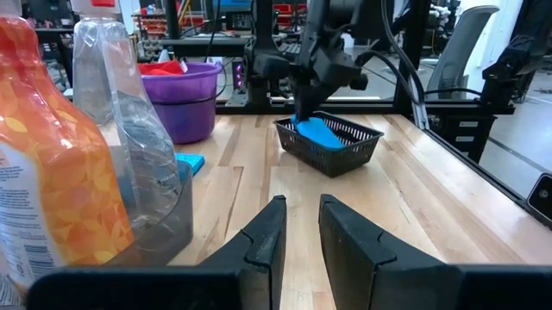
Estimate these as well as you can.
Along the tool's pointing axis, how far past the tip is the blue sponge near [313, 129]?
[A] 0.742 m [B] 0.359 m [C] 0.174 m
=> B
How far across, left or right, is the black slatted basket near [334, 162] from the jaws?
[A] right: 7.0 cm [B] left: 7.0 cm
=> A
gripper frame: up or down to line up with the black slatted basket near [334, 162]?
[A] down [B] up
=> A
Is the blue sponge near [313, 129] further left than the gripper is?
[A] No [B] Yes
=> A
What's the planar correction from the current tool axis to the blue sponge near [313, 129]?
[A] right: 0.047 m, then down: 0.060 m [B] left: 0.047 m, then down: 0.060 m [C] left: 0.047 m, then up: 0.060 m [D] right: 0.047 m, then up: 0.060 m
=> A
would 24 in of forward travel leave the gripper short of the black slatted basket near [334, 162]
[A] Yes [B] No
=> B
